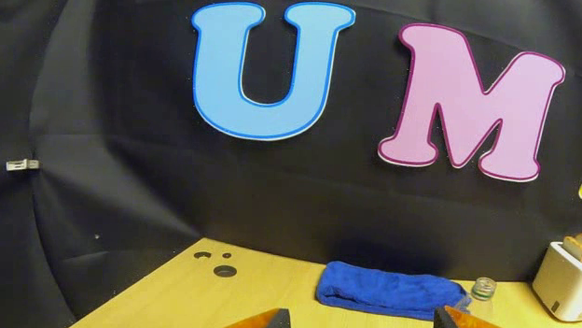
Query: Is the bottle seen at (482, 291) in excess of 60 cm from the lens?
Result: No.
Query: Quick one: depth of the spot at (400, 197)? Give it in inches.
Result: 22.4 in.
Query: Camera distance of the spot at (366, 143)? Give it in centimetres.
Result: 55.7 cm.
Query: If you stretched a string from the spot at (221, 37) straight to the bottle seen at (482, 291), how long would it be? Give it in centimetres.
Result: 66.3 cm.
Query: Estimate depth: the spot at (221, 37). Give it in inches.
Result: 22.1 in.
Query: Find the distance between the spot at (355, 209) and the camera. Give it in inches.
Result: 23.9 in.
